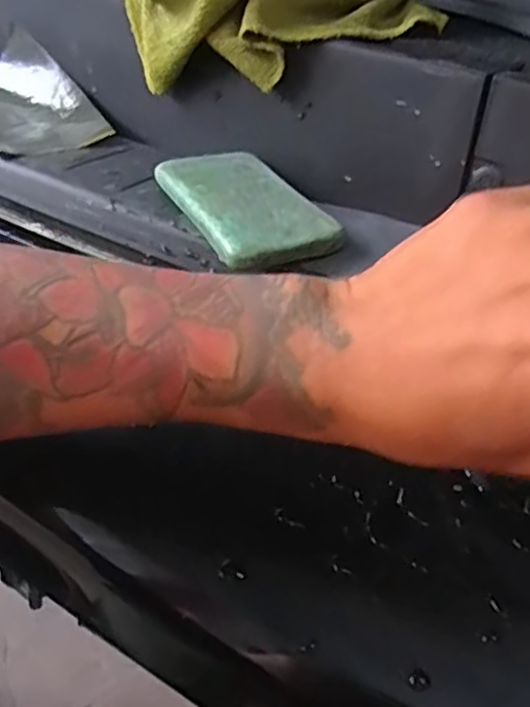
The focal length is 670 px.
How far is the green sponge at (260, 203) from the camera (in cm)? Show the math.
Edges: (154, 169), (342, 242)
True size: about 9.9 cm
Size in the image = sqrt((342 - 154)^2 + (242 - 169)^2) = 202 px
Depth = focal length * true size / size in the image = 670 * 9.9 / 202 = 32.8 cm
